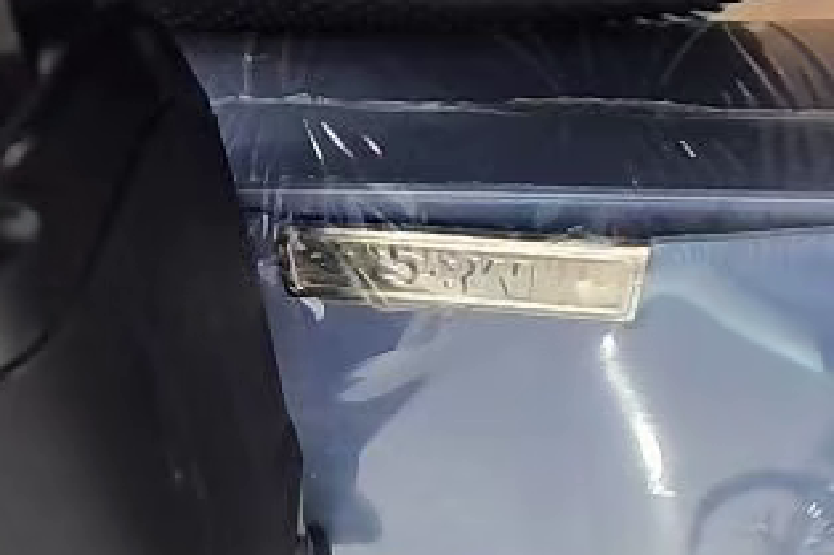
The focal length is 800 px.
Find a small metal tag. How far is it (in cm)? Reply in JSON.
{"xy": [391, 269], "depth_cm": 9.0}
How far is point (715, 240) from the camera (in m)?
0.09
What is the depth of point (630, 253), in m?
0.09
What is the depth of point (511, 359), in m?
0.10
